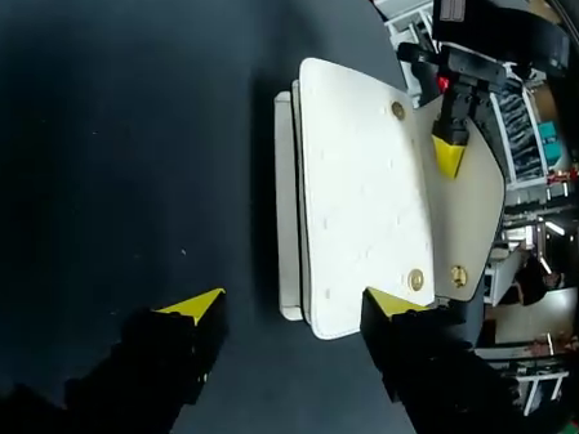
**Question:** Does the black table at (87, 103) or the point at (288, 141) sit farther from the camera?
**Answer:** The point at (288, 141)

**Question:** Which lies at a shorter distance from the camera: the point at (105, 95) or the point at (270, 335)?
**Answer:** The point at (105, 95)

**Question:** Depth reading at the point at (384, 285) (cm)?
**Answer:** 19.1 cm

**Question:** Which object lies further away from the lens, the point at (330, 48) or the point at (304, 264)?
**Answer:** The point at (330, 48)

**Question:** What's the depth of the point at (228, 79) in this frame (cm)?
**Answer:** 19.3 cm

